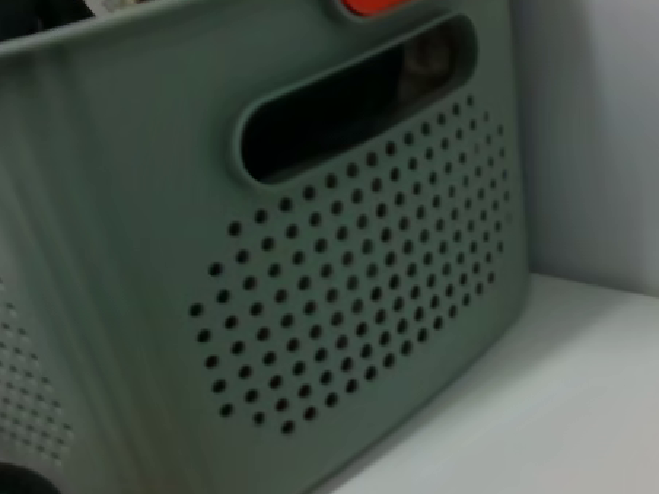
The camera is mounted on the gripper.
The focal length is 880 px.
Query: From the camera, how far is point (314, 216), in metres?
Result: 0.329
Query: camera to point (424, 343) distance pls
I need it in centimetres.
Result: 39.9
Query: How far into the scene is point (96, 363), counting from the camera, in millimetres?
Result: 302
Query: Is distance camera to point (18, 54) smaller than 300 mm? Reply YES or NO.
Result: YES.
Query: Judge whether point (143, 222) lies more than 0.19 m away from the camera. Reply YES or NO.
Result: YES.
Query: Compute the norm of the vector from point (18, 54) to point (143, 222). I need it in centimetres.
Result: 6.1
